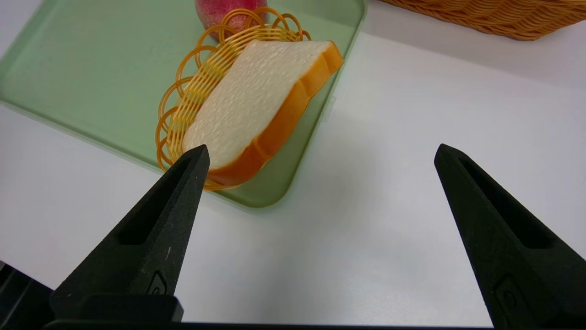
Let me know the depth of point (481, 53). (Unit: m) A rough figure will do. 0.30 metres
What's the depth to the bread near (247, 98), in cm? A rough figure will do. 24 centimetres
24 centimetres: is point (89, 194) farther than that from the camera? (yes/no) Yes
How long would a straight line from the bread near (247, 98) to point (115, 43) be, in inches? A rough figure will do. 9 inches
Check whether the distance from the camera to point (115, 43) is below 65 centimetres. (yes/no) Yes
